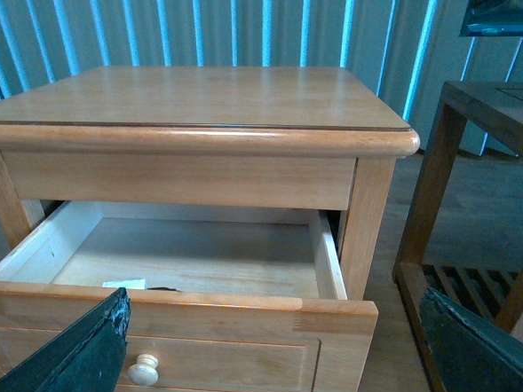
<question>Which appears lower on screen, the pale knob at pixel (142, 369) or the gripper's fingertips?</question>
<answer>the pale knob at pixel (142, 369)</answer>
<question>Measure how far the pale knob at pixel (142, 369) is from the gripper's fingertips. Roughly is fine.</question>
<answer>roughly 23cm</answer>
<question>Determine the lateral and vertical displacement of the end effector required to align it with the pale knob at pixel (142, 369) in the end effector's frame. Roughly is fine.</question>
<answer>9cm to the left; 18cm down</answer>
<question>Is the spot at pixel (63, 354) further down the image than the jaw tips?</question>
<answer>yes</answer>
